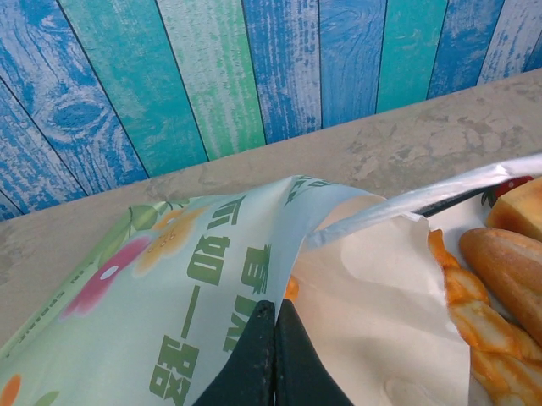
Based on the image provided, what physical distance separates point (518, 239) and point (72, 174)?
1.787 ft

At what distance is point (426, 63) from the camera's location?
509 mm

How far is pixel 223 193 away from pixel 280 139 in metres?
0.143

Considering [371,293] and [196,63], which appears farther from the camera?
[196,63]

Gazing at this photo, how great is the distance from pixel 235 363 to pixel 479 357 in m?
0.279

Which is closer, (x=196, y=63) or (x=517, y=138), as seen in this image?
(x=196, y=63)

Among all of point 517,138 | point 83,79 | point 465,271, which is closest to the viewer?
point 465,271

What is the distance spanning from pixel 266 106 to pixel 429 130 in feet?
0.800

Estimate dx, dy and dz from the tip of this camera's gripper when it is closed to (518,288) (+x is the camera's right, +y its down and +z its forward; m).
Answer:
(0.202, 0.037, 0.173)

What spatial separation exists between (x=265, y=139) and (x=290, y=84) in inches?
3.65

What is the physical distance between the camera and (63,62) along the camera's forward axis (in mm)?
374

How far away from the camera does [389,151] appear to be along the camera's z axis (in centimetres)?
46.5

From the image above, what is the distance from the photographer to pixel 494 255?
0.961ft

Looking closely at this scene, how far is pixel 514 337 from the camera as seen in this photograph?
0.849 ft

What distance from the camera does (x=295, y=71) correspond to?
461 millimetres

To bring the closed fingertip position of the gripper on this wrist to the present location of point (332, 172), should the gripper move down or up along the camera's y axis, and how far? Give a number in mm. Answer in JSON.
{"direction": "up", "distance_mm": 76}

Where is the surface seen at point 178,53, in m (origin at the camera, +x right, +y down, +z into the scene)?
(-0.116, -0.184, 0.403)

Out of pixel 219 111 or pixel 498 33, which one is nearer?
pixel 219 111

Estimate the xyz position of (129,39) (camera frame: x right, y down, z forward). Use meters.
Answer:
(-0.165, -0.190, 0.378)

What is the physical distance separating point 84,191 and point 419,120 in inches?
20.44

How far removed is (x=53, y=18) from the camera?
1.132ft

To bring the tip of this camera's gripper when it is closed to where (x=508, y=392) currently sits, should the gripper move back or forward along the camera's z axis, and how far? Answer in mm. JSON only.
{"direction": "forward", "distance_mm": 148}

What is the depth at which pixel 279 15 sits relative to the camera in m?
0.406

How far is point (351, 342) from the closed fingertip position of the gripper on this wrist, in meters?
0.060

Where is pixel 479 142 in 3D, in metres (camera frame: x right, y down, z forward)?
(0.288, -0.085, 0.456)

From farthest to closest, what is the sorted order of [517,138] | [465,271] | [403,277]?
1. [517,138]
2. [465,271]
3. [403,277]

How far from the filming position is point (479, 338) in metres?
0.266
